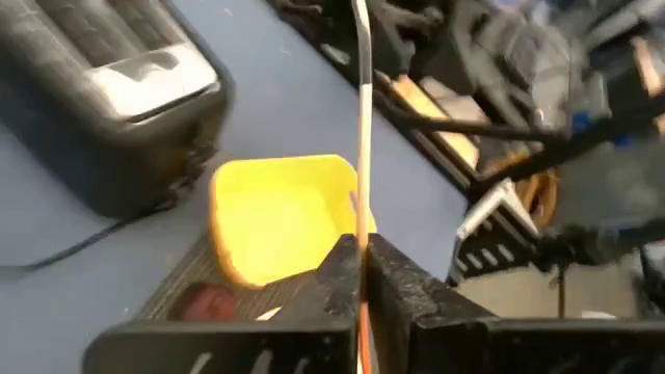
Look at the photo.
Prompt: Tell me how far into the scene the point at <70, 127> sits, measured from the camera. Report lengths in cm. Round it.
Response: Roughly 24 cm.

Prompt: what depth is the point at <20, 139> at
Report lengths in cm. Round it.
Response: Depth: 31 cm.

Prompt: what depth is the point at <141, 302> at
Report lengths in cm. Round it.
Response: It's 35 cm away.

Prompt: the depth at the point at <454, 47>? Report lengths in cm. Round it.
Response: Approximately 25 cm.

